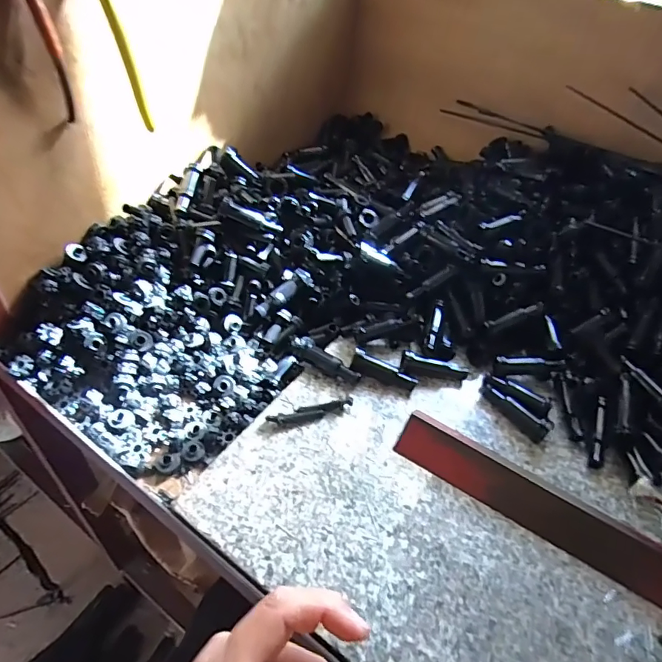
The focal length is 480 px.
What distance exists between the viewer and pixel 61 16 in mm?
368

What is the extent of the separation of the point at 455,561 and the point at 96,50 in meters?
0.504

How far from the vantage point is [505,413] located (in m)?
0.454

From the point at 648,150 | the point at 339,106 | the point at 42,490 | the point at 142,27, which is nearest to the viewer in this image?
the point at 142,27

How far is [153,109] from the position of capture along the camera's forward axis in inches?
18.81

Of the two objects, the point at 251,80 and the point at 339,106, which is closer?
the point at 251,80

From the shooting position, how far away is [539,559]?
1.202 ft

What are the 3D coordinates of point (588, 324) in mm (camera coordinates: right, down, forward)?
(268, -7, 499)

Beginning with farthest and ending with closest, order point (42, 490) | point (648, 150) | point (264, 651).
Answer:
point (42, 490)
point (648, 150)
point (264, 651)

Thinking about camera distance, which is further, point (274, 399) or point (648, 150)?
point (648, 150)

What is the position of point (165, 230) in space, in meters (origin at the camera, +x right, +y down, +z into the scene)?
(-0.173, -0.106, 0.501)

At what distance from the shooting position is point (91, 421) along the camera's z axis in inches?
16.33

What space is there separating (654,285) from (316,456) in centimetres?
39.8

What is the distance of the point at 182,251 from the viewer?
0.497 meters

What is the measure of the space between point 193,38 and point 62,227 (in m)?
0.226

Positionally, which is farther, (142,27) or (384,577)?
(142,27)

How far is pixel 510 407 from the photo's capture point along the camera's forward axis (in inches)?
17.82

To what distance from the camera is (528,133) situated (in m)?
0.626

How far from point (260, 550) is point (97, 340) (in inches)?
9.45

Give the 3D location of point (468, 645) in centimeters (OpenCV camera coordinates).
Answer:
(9.2, 21.2, 32.2)

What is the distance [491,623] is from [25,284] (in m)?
0.481

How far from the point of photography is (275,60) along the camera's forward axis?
1.979 feet

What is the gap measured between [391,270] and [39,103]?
34.4 cm
